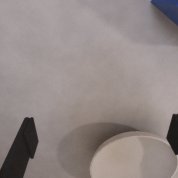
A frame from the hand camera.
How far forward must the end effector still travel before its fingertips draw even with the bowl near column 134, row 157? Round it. 0.15 m
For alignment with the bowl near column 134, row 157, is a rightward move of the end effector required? yes
